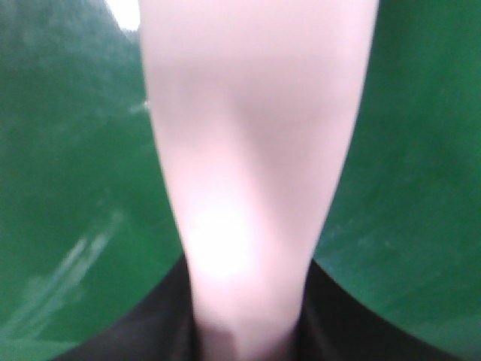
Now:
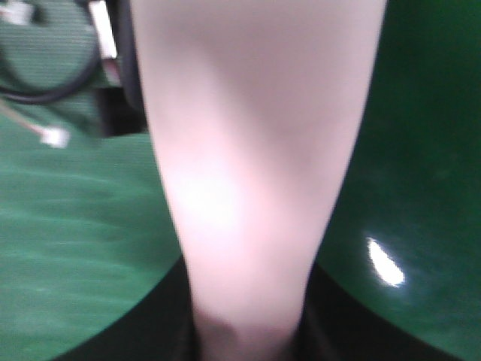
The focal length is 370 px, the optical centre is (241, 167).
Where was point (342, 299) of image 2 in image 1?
on the gripper
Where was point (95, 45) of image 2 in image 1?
out of view
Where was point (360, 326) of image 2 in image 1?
on the gripper
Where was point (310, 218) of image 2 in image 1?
moved
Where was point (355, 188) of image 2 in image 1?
[37, 207]
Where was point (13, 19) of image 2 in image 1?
out of view
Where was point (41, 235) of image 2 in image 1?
out of view
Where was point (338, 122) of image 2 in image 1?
moved
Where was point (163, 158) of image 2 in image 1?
moved
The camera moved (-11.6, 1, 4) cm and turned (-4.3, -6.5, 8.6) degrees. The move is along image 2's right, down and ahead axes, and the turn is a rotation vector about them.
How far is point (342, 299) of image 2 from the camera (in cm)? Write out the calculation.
Match in image 1: it moves with the camera, so can't triangulate
Depth by eye ~ 8.5 cm
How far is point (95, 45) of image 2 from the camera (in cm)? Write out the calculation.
Match in image 1: out of view, so can't triangulate
Depth by eye ~ 12.0 cm
